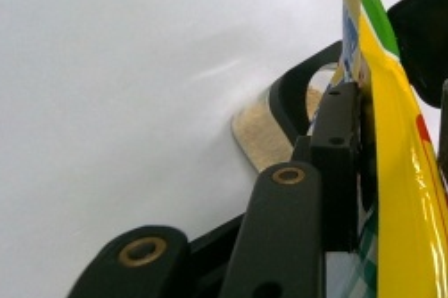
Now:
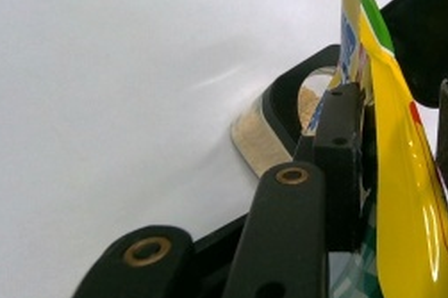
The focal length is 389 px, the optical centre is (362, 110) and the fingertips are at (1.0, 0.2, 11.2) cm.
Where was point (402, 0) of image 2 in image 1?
out of view
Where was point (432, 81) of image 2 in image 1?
[441, 81]
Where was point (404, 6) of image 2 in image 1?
[416, 4]
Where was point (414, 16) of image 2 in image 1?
[426, 15]
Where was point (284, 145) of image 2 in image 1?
[290, 140]
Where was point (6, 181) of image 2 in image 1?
out of view
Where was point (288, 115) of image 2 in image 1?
[296, 110]
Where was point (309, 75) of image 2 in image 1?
[318, 70]
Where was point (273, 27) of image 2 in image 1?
[277, 19]
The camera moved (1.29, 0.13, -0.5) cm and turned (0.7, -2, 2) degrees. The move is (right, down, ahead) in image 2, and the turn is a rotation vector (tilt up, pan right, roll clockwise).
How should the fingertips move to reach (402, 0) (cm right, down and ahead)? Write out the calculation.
Same point in image 1: out of view, so can't triangulate
Depth ≈ 23.3 cm
Right of the camera = (x - centre x) · depth / focal length = (402 - 362) · 23.3 / 389 = 2.4 cm
Down from the camera = (y - centre y) · depth / focal length = (0 - 110) · 23.3 / 389 = -6.6 cm
Offset = (right, down, depth) - fingertips = (2.4, -6.6, 23.3) - (1.0, 0.2, 11.2) = (1.4, -6.8, 12.1) cm
Between the fingers? no
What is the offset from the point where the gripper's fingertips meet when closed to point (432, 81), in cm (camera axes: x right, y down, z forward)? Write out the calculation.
Same point in image 1: (441, 81)
Lens distortion: small
With the camera's turn undone = (441, 81) rotated by (-0.7, 2, -2) degrees = (454, 83)
Shift in x = 454 - 432 = 22 px
Pixels from centre = 454 - 362 = 92 px
Depth = (focal length · move right - pixels from centre · move ahead) / shift = (389 · 1.29 - 92 · (-0.5)) / 22 = (501.81 - (-46)) / 22 = 547.81 / 22 = 24.9 cm
Right of the camera = (x - centre x) · depth / focal length = (432 - 362) · 24.9 / 389 = 4.5 cm
Down from the camera = (y - centre y) · depth / focal length = (81 - 110) · 24.9 / 389 = -1.9 cm
Offset = (right, down, depth) - fingertips = (4.5, -1.9, 24.9) - (1.0, 0.2, 11.2) = (3.5, -2.1, 13.7) cm
Between the fingers? no
